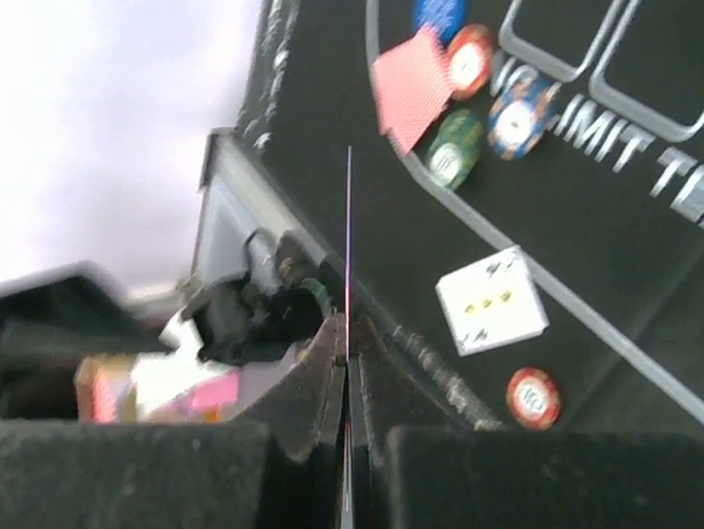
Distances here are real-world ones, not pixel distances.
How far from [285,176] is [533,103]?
34.4 cm

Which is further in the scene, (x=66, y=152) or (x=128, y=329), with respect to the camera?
(x=66, y=152)

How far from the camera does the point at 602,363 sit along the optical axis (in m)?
0.373

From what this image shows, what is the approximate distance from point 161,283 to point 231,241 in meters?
0.193

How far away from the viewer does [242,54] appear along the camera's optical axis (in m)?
0.683

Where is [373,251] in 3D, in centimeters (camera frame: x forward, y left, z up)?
(54.5, -2.1, 1.3)

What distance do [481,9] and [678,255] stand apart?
0.709 feet

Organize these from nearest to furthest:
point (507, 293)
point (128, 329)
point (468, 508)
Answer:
point (468, 508)
point (128, 329)
point (507, 293)

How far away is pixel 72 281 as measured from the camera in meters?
0.306

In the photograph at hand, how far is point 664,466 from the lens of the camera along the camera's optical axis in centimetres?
3.2

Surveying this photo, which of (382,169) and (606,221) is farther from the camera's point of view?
(382,169)

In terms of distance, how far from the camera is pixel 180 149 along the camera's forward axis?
76.6 centimetres

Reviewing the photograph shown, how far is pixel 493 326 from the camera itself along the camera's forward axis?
0.443 m

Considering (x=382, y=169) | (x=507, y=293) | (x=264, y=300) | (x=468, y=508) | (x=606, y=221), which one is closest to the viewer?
(x=468, y=508)

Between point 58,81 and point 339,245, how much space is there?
36.1cm

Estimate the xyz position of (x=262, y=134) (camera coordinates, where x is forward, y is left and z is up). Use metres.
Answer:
(0.676, 0.107, 0.156)

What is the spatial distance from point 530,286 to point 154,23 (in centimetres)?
50.9

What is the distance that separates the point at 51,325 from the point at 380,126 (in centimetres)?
32.8

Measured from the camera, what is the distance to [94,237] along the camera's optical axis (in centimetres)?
77.9

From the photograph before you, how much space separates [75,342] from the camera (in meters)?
0.270

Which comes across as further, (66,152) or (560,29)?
(66,152)

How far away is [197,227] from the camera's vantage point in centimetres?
87.8

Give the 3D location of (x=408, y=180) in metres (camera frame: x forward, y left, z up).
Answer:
(0.491, -0.049, 0.073)
